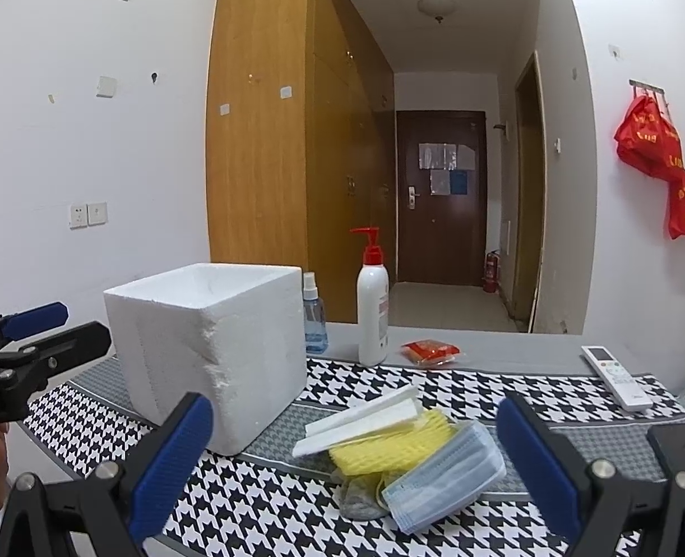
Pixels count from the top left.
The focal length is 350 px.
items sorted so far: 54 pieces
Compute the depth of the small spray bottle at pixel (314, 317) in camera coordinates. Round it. 21 in
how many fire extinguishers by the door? just one
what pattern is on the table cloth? black and white houndstooth
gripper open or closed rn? The gripper is open.
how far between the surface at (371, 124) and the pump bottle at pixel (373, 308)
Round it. 101 in
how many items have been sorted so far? 54 pieces
